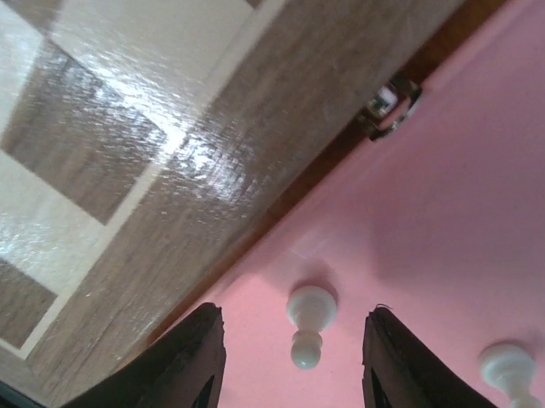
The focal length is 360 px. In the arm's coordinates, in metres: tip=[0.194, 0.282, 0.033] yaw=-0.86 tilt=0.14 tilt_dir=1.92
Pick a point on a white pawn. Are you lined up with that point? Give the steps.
White pawn: pixel (309, 326)
Where the gripper would land: (305, 286)
Offset right in the image ≈ 0.002 m
Offset up in the image ≈ -0.008 m
Image right, in the arm's axes = (cos(yaw), sin(yaw)) = (cos(-0.86), sin(-0.86)) = (0.652, -0.758)
Image up, in the arm's axes = (-sin(yaw), cos(yaw)) = (0.758, 0.652)
Move = offset right × image right + offset up × image up = 0.002 × (0.652, -0.758) + (-0.008) × (0.758, 0.652) = (-0.005, -0.007) m
New position = tip + move = (0.194, 0.282) + (-0.005, -0.007) = (0.189, 0.275) m
Distance to move = √((-0.005)² + (-0.007)²) = 0.009 m
Lined up (within 0.02 m)? 0.009 < 0.02, so yes
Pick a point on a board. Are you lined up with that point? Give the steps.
Board: pixel (228, 146)
Where the gripper would land: (305, 286)
Offset right in the image ≈ -0.014 m
Offset up in the image ≈ 0.049 m
Image right, in the arm's axes = (cos(yaw), sin(yaw)) = (cos(-0.86), sin(-0.86)) = (0.652, -0.758)
Image up, in the arm's axes = (-sin(yaw), cos(yaw)) = (0.758, 0.652)
Move = offset right × image right + offset up × image up = -0.014 × (0.652, -0.758) + 0.049 × (0.758, 0.652) = (0.028, 0.043) m
New position = tip + move = (0.194, 0.282) + (0.028, 0.043) = (0.222, 0.325) m
Distance to move = √(0.028² + 0.043²) = 0.051 m
Lined up (within 0.02 m)? 0.051 ≥ 0.02, so no
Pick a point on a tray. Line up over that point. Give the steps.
Tray: pixel (476, 163)
Where the gripper would land: (305, 286)
Offset right in the image ≈ 0.042 m
Offset up in the image ≈ 0.041 m
Image right, in the arm's axes = (cos(yaw), sin(yaw)) = (cos(-0.86), sin(-0.86)) = (0.652, -0.758)
Image up, in the arm's axes = (-sin(yaw), cos(yaw)) = (0.758, 0.652)
Move = offset right × image right + offset up × image up = 0.042 × (0.652, -0.758) + 0.041 × (0.758, 0.652) = (0.058, -0.005) m
New position = tip + move = (0.194, 0.282) + (0.058, -0.005) = (0.252, 0.277) m
Distance to move = √(0.058² + (-0.005)²) = 0.058 m
Lined up before moving (within 0.02 m)? 0.058 ≥ 0.02, so no
